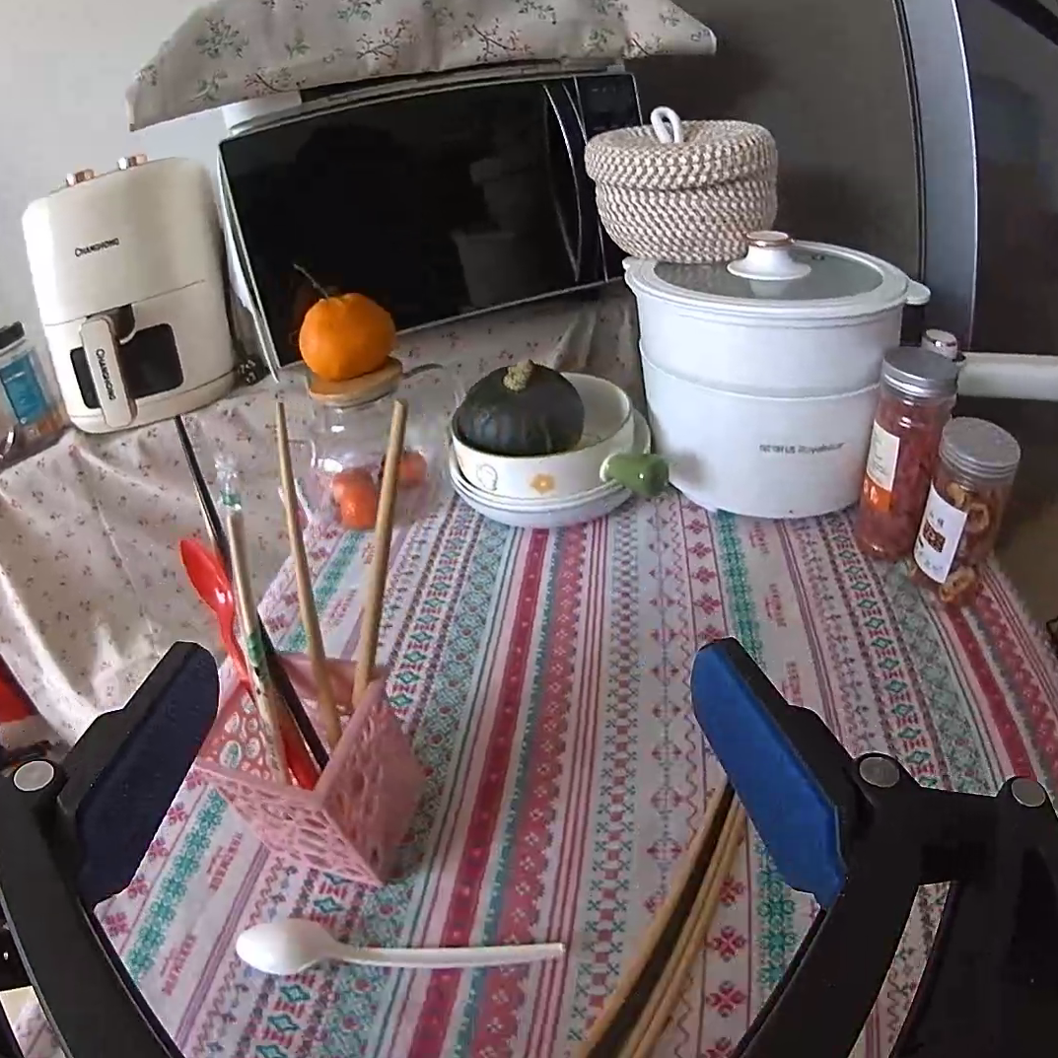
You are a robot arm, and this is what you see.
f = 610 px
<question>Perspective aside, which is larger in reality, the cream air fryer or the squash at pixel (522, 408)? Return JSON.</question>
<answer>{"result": "cream air fryer"}</answer>
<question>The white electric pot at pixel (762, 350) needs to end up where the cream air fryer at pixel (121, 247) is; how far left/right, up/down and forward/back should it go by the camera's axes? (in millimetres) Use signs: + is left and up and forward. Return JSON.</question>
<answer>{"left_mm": 546, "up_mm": 157, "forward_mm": 179}</answer>
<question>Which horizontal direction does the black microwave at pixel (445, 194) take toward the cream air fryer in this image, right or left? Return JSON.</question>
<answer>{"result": "left"}</answer>
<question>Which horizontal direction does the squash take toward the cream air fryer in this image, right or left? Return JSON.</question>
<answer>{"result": "left"}</answer>
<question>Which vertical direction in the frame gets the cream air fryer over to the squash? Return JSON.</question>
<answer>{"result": "down"}</answer>
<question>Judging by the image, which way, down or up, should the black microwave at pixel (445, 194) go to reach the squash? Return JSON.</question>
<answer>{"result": "down"}</answer>
